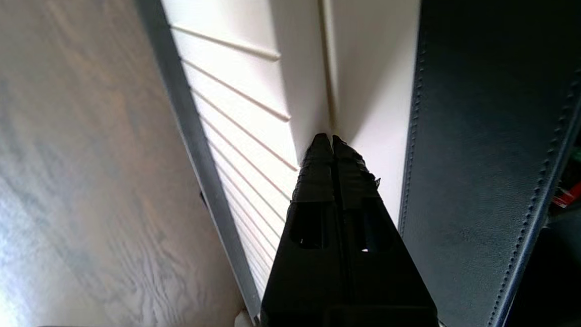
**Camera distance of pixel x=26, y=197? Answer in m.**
0.467 metres

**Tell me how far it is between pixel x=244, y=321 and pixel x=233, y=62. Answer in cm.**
71.4 centimetres

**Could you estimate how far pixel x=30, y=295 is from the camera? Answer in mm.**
519 millimetres

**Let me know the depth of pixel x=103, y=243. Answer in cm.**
54.8 centimetres

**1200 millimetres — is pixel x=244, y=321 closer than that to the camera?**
yes

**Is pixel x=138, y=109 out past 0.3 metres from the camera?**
yes

